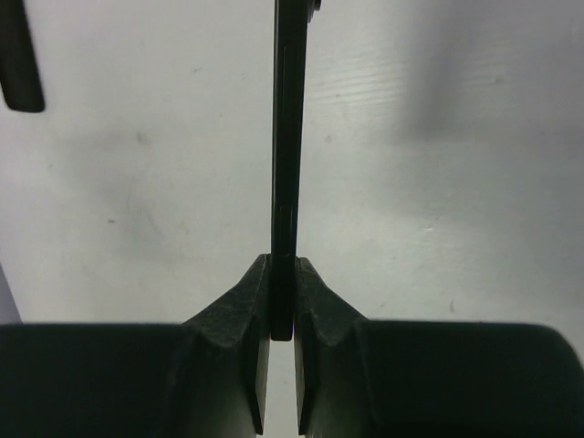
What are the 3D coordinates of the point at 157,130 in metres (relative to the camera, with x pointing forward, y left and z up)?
(0.339, 0.126, 0.083)

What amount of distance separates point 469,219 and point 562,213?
47 millimetres

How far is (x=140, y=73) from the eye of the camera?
32.8cm

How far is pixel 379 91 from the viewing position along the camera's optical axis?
226 millimetres

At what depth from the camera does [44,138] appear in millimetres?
449

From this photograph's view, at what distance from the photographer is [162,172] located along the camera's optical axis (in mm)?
354

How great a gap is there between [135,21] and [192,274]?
243 millimetres

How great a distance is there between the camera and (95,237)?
45.7cm

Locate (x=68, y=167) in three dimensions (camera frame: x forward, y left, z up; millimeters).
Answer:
(440, 273, 62)

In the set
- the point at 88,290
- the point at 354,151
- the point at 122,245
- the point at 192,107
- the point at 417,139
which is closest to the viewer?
the point at 417,139

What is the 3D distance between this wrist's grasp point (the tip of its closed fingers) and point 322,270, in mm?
147

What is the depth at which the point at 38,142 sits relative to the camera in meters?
0.458

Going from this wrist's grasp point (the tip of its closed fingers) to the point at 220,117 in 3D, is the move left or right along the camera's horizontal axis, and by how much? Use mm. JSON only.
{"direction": "left", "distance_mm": 55}

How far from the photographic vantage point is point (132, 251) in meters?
0.422

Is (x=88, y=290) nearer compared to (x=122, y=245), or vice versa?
(x=122, y=245)

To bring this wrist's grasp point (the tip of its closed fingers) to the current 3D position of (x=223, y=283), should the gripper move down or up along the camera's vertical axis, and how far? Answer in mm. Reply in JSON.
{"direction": "down", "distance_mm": 46}

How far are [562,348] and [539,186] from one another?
202 mm

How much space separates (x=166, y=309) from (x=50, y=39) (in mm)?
323

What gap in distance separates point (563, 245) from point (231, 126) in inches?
9.47

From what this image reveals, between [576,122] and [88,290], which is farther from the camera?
[88,290]

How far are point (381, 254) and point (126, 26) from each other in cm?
29.8

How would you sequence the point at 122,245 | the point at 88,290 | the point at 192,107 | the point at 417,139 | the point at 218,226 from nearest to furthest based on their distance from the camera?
the point at 417,139 < the point at 192,107 < the point at 218,226 < the point at 122,245 < the point at 88,290

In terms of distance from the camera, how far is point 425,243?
0.790ft

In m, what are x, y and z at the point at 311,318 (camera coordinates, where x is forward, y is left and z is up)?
(0.082, -0.005, -0.023)

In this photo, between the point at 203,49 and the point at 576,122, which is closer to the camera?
the point at 576,122

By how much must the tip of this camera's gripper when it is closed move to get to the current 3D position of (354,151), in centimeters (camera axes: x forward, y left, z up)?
(9.7, -4.7, 6.5)

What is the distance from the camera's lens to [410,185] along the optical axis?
0.234 metres
